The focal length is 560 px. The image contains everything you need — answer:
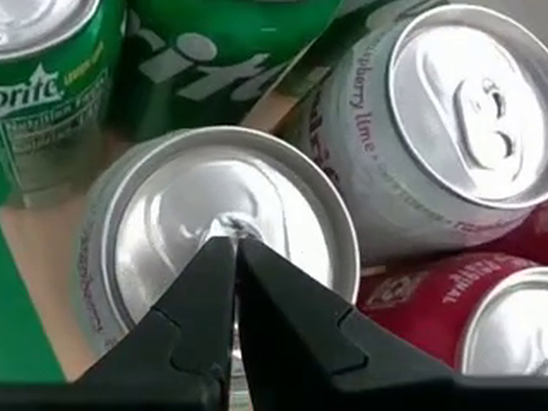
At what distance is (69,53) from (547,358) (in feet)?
0.40

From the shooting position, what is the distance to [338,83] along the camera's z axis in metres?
0.14

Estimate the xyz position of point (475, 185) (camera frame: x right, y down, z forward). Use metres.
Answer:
(0.044, -0.005, 0.133)

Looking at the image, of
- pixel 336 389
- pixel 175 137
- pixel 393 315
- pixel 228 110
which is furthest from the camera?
pixel 228 110

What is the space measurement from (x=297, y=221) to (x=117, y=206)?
0.125ft

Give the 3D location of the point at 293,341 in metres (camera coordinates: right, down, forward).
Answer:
(0.002, 0.016, 0.070)

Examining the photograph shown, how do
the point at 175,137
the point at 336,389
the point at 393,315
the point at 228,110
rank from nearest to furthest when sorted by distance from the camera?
1. the point at 336,389
2. the point at 175,137
3. the point at 393,315
4. the point at 228,110

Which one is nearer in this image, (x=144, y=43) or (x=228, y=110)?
(x=144, y=43)

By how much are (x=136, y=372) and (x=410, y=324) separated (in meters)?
0.09

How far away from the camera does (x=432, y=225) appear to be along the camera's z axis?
5.33 inches

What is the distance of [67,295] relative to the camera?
0.688 feet

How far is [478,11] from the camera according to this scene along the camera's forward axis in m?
0.15

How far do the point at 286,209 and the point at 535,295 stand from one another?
0.06 m

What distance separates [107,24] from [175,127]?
70 mm

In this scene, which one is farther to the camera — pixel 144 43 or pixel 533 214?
pixel 533 214

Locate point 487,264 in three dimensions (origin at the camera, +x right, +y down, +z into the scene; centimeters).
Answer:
(4.9, 1.3, 13.9)

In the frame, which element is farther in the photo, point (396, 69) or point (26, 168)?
point (26, 168)

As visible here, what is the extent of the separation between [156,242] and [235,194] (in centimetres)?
1.9

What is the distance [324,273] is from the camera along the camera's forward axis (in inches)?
4.73

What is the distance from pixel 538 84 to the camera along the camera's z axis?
0.15 metres

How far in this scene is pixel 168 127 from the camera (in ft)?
0.62

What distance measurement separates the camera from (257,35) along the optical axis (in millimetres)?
135

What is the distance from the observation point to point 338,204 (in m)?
0.12
